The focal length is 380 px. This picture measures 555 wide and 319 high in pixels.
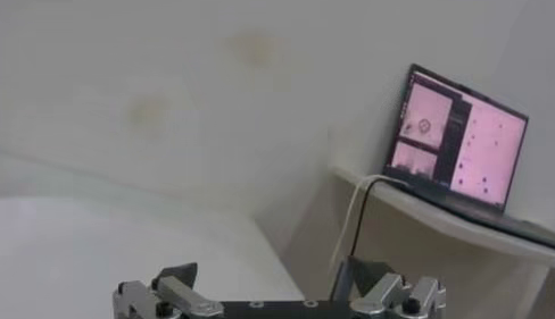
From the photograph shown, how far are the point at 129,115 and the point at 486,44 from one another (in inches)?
30.33

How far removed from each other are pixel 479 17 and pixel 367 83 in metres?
0.294

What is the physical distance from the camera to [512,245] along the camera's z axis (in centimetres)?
50.1

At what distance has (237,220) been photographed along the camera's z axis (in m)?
0.700

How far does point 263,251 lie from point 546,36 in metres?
0.829

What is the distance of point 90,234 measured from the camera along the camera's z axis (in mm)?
425

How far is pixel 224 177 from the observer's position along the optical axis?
2.415 ft

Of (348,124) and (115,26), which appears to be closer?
(115,26)

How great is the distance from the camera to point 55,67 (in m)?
0.616

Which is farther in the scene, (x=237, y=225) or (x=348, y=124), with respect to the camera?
(x=348, y=124)

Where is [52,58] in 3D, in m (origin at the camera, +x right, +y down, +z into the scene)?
(-0.376, -0.169, 0.613)

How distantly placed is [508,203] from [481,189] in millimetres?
153

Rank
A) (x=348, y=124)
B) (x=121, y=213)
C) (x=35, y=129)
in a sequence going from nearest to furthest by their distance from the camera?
(x=121, y=213) < (x=35, y=129) < (x=348, y=124)

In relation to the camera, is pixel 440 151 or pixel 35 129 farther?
pixel 440 151

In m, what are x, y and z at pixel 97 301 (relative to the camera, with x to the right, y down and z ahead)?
(-0.157, 0.124, 0.310)

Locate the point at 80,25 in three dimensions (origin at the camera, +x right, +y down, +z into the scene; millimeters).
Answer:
(-330, -224, 618)

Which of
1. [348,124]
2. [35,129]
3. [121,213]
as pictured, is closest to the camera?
[121,213]

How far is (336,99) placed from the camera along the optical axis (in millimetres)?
776

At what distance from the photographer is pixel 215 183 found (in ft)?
2.405

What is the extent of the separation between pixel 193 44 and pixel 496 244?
0.566 m

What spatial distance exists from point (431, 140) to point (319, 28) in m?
0.339

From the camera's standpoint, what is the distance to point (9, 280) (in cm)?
29.0

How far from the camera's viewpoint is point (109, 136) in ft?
2.162
